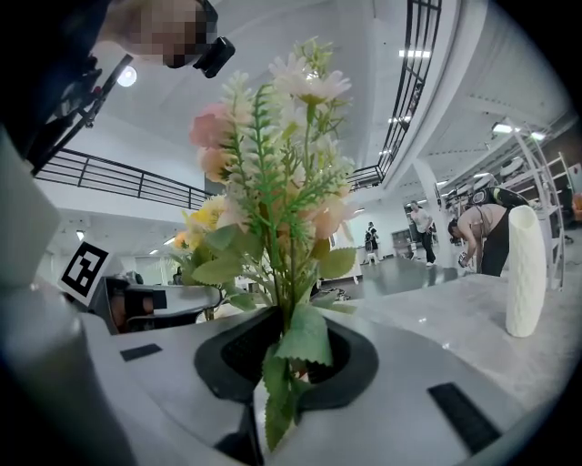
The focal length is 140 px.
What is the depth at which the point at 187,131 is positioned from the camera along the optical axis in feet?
10.254

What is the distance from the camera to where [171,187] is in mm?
2853

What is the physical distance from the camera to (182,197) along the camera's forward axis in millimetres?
3203

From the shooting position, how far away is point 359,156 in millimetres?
5508

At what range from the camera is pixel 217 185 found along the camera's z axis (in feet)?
14.696

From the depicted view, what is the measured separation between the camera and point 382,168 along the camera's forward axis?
158.09 inches

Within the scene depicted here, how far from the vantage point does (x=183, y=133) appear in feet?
10.009

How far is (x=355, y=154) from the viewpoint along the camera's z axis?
216.60 inches

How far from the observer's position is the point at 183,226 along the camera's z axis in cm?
340.8
